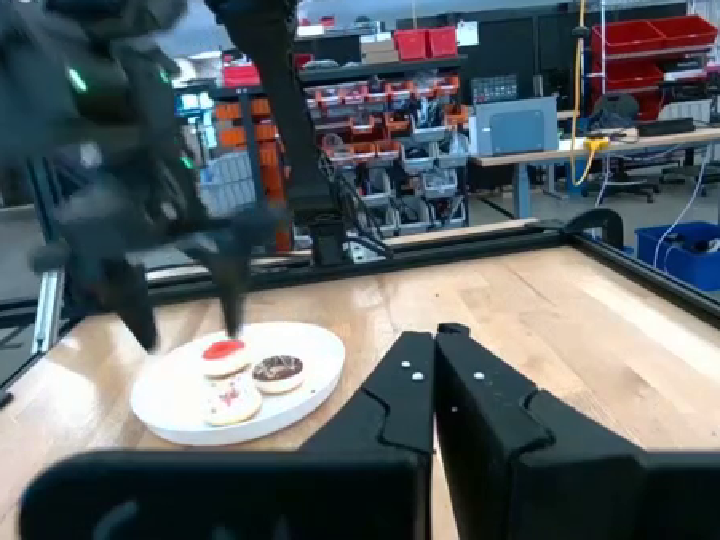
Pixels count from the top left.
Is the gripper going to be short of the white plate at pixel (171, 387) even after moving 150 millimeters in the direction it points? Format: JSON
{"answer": true}
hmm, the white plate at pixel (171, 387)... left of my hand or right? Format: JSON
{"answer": "left"}
